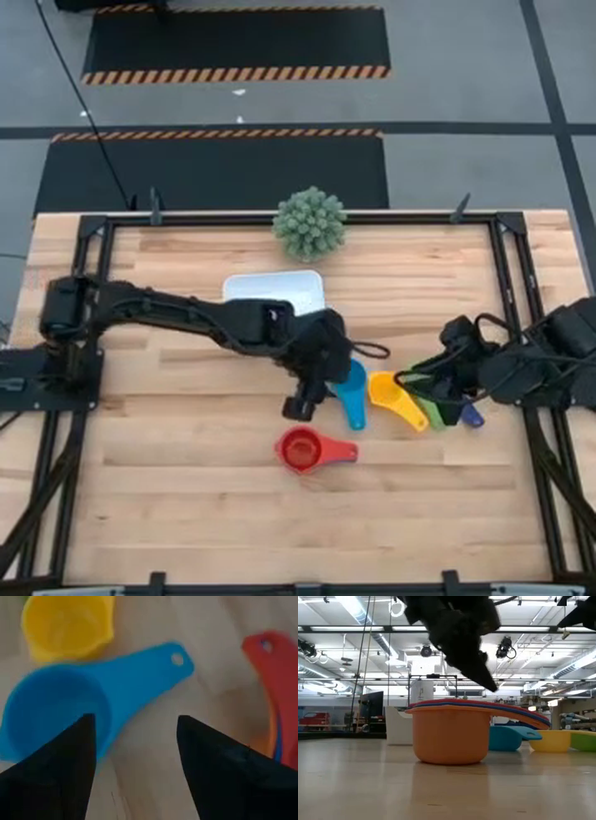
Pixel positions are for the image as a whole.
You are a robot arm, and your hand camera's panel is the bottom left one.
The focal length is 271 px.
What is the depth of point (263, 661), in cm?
16.5
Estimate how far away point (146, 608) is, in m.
0.23
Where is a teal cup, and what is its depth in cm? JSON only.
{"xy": [54, 710], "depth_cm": 18.9}
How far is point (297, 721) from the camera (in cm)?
13.9
